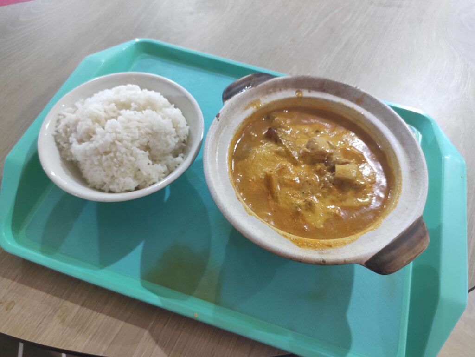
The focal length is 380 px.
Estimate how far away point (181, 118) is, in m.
0.35
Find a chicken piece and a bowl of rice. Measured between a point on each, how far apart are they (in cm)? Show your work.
Chicken piece: pixel (282, 142), depth ~ 33.0 cm
Bowl of rice: pixel (120, 136), depth ~ 33.2 cm
Gap in the image plane ~ 13.9 cm
Depth gap = 33.2 - 33.0 = 0.2 cm
Distance = sqrt(gap in the image plane**2 + depth gap**2) = sqrt(13.9**2 + 0.2**2) = 13.9 cm
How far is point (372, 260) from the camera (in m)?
0.26
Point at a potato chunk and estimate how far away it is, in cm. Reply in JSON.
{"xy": [317, 149], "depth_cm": 31.7}
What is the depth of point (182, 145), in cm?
35.9
